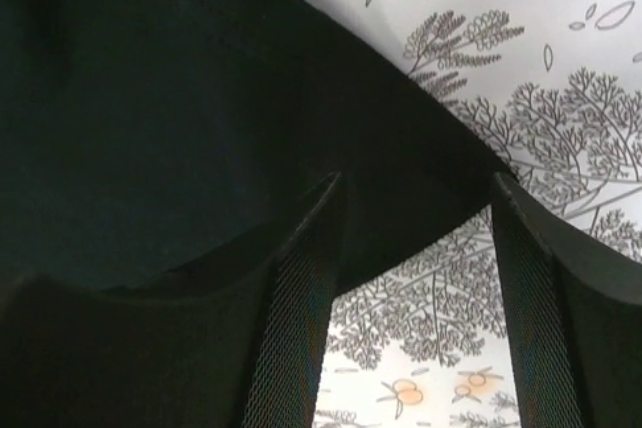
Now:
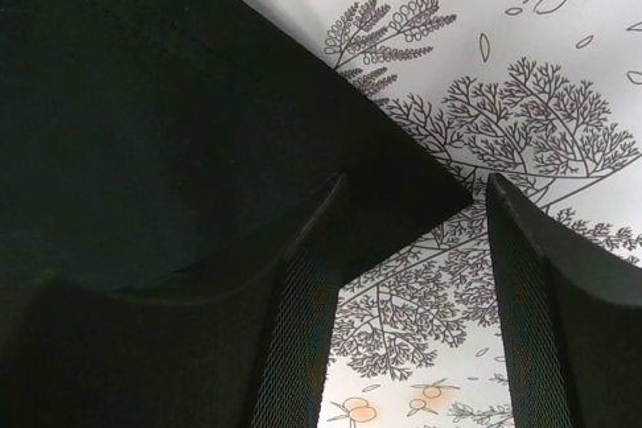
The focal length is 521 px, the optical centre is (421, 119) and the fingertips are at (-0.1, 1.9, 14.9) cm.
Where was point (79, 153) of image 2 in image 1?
[182, 136]
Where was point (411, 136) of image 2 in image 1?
[477, 136]
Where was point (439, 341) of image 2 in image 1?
[487, 330]
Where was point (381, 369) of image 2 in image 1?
[430, 354]
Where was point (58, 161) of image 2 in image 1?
[164, 142]
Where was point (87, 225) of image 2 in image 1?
[182, 201]
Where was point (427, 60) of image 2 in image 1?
[495, 67]
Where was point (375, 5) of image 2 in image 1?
[452, 16]
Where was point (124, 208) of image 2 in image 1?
[215, 187]
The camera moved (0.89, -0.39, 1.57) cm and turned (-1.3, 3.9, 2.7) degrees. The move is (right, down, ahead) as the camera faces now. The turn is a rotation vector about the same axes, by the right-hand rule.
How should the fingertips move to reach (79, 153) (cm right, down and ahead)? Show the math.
Match in image 1: (182, 136)
Lens distortion: small
Corrected for the turn = (182, 136) rotated by (1.3, -3.9, -2.7) degrees = (139, 137)
Disparity in x = 139 - 79 = 60 px
Pixels from centre = 139 - 421 = -282 px
Depth = (focal length * move right - pixels from centre * move ahead) / disparity = (521 * 0.89 - (-282) * 1.57) / 60 = (463.69 - (-442.74)) / 60 = 906.43 / 60 = 15.1 cm
Right of the camera: about -10.1 cm
Down from the camera: about 1.0 cm
From the fingertips = (right, down, depth) - fingertips = (-10.1, 1.0, 15.1) - (-0.1, 1.9, 14.9) = (-10.0, -0.9, 0.2) cm
Between the fingers? no
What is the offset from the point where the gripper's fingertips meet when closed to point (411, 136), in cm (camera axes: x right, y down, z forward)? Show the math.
Match in image 1: (477, 136)
Lens distortion: small
Corrected for the turn = (477, 136) rotated by (1.3, -3.9, -2.7) degrees = (442, 122)
Disparity in x = 442 - 411 = 31 px
Pixels from centre = 442 - 421 = 21 px
Depth = (focal length * move right - pixels from centre * move ahead) / disparity = (521 * 0.89 - 21 * 1.57) / 31 = (463.69 - 32.97) / 31 = 430.72 / 31 = 13.9 cm
Right of the camera = (x - centre x) * depth / focal length = (411 - 421) * 13.9 / 521 = -0.3 cm
Down from the camera = (y - centre y) * depth / focal length = (136 - 119) * 13.9 / 521 = 0.5 cm
From the fingertips = (right, down, depth) - fingertips = (-0.3, 0.5, 13.9) - (-0.1, 1.9, 14.9) = (-0.2, -1.4, -1.0) cm
Between the fingers? maybe
